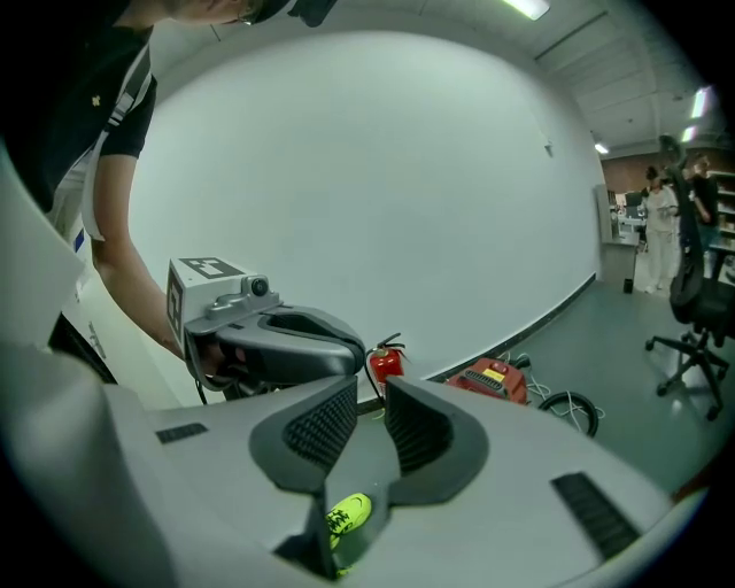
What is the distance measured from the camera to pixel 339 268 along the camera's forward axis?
2.201 feet

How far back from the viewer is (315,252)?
645 mm

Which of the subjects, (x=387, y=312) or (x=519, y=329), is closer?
(x=387, y=312)

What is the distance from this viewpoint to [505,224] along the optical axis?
2.312ft

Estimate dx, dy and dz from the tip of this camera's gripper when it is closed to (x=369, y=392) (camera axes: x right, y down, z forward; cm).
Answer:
(2.0, 45.4, 70.7)

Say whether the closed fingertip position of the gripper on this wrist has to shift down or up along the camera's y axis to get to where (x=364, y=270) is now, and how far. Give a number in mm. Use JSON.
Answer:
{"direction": "up", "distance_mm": 144}

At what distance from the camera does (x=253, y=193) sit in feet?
1.829

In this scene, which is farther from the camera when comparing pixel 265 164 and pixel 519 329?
pixel 519 329

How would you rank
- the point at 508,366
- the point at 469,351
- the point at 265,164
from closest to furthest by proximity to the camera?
1. the point at 508,366
2. the point at 265,164
3. the point at 469,351

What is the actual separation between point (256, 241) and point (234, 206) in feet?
0.604

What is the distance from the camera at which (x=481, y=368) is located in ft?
1.449

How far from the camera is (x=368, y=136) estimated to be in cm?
55.3

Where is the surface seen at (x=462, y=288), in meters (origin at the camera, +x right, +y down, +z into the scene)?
(0.450, -0.020, 0.754)

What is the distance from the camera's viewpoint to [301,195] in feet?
1.925

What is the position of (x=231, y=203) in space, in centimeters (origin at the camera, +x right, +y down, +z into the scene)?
(-55.1, -36.5, 55.2)

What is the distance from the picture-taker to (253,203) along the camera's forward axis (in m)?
0.568

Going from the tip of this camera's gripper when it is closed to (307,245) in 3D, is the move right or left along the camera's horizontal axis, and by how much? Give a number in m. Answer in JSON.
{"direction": "left", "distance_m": 0.223}

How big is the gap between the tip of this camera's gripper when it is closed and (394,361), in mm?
611

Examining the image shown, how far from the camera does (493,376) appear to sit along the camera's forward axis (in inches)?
15.77

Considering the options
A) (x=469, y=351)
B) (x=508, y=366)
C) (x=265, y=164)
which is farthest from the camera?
(x=469, y=351)

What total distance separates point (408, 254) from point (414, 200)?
22.3 cm

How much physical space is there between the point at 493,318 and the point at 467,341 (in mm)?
194

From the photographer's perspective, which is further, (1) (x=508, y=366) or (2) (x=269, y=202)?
(2) (x=269, y=202)

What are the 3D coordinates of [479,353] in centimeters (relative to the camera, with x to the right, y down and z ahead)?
(65.0, 34.6, 86.4)

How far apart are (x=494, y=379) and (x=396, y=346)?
385mm

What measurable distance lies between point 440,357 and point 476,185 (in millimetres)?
866

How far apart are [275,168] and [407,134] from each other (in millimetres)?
556
